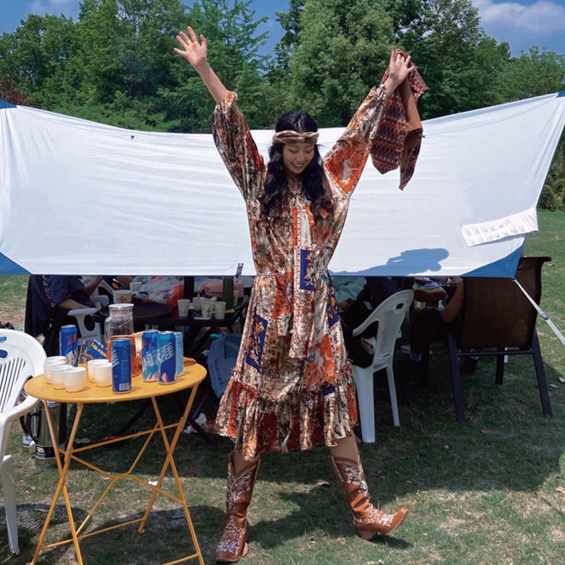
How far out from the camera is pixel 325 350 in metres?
2.65

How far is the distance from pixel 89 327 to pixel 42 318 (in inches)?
16.9

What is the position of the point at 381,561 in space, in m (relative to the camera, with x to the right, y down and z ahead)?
(0.42, 1.18, 2.67)

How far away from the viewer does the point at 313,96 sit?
2369 centimetres

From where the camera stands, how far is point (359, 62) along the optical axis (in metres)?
23.1

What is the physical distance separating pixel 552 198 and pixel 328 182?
2037cm

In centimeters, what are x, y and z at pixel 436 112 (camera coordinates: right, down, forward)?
(692, -766, 2795)

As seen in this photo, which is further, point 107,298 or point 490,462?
point 107,298

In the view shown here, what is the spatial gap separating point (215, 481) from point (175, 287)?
1669 mm

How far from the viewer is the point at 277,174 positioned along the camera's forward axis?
8.42 feet

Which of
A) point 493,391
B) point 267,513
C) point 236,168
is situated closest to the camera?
point 236,168

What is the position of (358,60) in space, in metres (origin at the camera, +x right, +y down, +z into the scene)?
(2.82, -8.28, 23.09)

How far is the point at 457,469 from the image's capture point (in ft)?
11.7

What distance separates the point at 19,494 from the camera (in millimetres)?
3295

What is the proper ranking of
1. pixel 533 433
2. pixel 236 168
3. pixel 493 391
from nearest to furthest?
pixel 236 168 < pixel 533 433 < pixel 493 391

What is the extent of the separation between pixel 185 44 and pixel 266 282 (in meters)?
1.04

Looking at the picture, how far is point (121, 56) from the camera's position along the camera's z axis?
30.0 meters

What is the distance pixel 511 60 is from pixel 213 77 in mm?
45794

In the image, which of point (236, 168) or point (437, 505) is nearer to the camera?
point (236, 168)

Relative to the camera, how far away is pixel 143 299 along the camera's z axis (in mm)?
4633

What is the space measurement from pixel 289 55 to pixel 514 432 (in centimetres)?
2793

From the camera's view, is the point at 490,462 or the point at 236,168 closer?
the point at 236,168

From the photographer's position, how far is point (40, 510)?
3.12 metres
